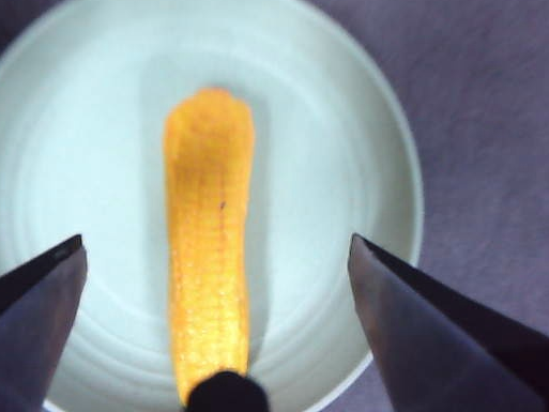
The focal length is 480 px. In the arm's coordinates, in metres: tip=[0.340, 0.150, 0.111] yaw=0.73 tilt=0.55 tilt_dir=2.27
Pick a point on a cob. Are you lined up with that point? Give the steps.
Cob: pixel (209, 235)
Spot straight below the gripper: (214, 244)
Gap right in the picture ≈ -0.002 m
Gap up in the picture ≈ 0.004 m
Picture right, in the arm's axes = (cos(yaw), sin(yaw)) = (cos(0.73), sin(0.73)) = (0.745, 0.667)
Picture up, in the arm's axes = (-sin(yaw), cos(yaw)) = (-0.667, 0.745)
Move = gap right · picture right + gap up · picture up = -0.002 · (0.745, 0.667) + 0.004 · (-0.667, 0.745) = (-0.004, 0.002) m
Goal = tip + move = (0.340, 0.150) + (-0.004, 0.002) = (0.336, 0.152) m
Length of the move = √((-0.004)² + 0.002²) = 0.004 m
Lined up (within 0.02 m)? 0.004 < 0.02, so yes
